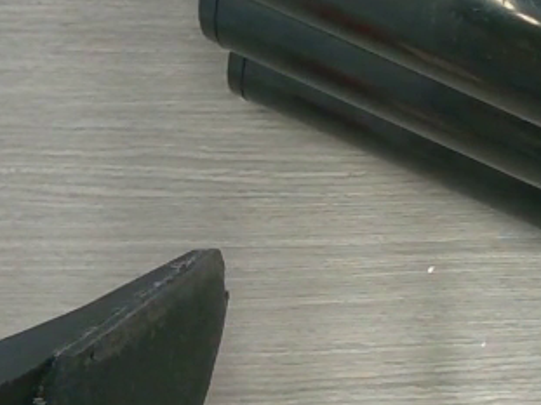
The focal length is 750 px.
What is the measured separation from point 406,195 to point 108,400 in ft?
0.964

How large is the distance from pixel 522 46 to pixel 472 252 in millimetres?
178

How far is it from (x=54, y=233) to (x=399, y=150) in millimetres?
176

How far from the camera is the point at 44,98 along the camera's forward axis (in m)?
0.428

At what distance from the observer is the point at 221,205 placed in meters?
0.399

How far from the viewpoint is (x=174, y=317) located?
13.0 cm

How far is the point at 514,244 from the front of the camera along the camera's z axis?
1.220ft

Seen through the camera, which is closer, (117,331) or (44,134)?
(117,331)

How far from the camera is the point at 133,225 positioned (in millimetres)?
403

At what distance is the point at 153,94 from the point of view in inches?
16.52

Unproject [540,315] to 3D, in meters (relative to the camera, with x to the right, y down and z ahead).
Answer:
(0.134, 0.057, 0.360)

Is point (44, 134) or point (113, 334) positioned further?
point (44, 134)

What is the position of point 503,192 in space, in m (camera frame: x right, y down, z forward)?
(0.107, -0.005, 0.335)

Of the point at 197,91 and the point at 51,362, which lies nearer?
the point at 51,362

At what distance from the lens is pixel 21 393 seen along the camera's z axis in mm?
89

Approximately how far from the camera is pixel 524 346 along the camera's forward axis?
35.8 centimetres

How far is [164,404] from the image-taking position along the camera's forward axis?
12.6 cm

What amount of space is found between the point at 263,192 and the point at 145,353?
281 millimetres

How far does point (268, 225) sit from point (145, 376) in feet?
0.902

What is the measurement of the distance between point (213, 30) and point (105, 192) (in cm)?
13.1

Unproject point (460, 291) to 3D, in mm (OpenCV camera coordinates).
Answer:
(95, 45, 369)
